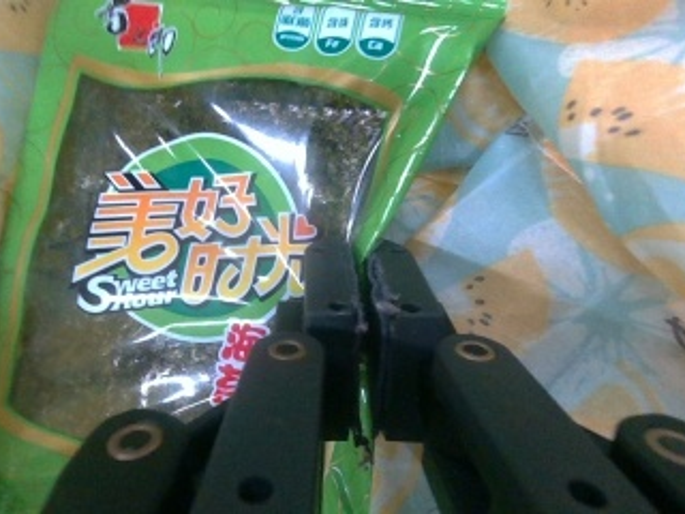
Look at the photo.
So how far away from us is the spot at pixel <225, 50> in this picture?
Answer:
4 in
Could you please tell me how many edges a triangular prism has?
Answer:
A triangular prism has nine edges.
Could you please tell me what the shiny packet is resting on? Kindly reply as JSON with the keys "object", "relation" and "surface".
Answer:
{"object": "green snack packet", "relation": "on", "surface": "patterned fabric"}
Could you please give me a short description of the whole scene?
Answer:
A green packet with a clear window showing dark, flat contents lies on a light blue cloth with an orange pattern. The packet has Chinese writing and the words "Sweet Hour" on it. The black jaws of a gripper reach in from the bottom, close together near the packet's right edge.
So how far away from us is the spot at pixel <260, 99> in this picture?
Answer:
4 in
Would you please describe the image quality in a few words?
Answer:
Slightly soft and grainy, with glare
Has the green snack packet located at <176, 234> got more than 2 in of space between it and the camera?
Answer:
Yes
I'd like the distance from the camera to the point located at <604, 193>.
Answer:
3 in
